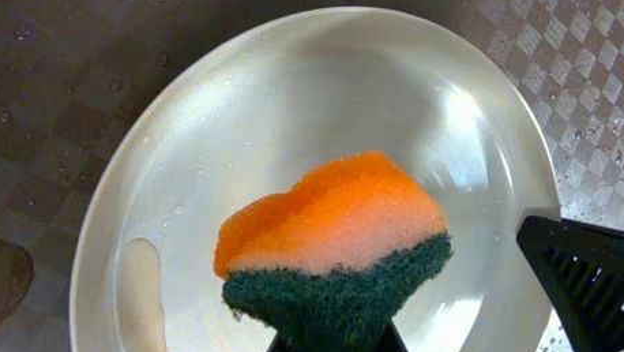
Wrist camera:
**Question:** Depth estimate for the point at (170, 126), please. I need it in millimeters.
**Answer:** 145 mm

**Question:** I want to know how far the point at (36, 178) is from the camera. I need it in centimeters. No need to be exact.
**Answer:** 14 cm

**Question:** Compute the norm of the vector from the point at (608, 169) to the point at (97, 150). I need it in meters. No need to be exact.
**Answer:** 0.24 m

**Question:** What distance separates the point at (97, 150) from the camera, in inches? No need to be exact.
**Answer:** 6 in

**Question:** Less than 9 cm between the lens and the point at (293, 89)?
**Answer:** Nope

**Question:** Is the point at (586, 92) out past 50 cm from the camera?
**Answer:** Nope

